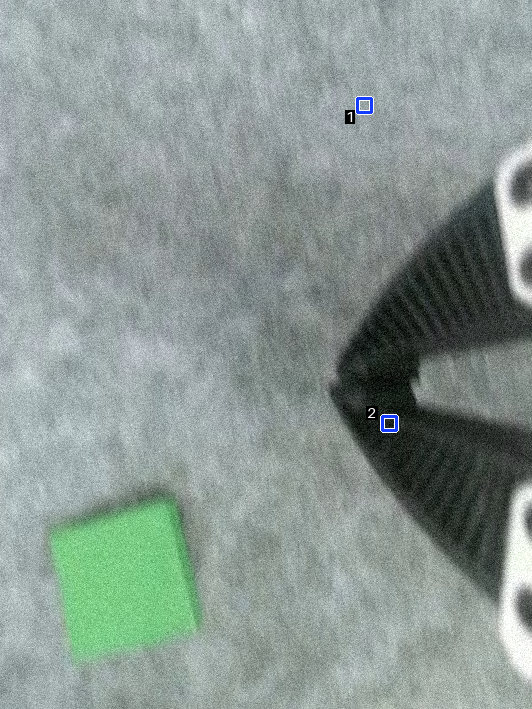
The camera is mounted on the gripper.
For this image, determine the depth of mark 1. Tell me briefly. Somewhere near 15.7 cm.
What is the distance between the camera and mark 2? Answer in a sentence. I'd say 11.0 cm.
